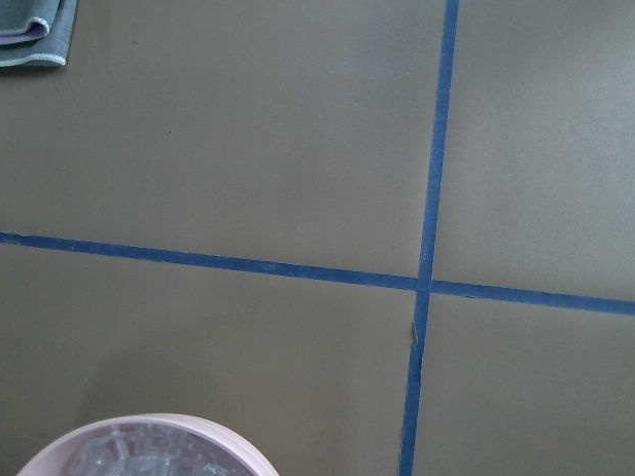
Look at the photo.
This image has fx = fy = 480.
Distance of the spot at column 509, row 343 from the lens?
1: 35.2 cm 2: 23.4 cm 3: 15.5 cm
1
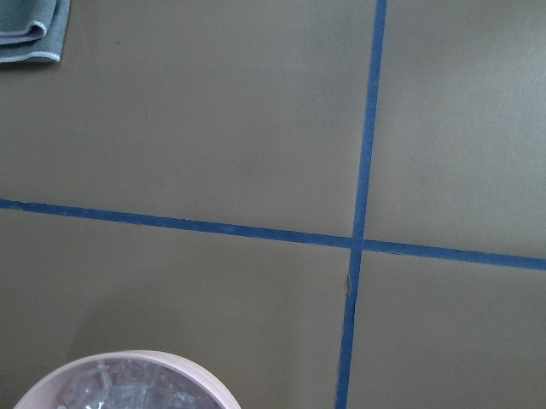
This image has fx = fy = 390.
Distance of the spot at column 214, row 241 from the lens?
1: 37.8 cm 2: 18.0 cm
1
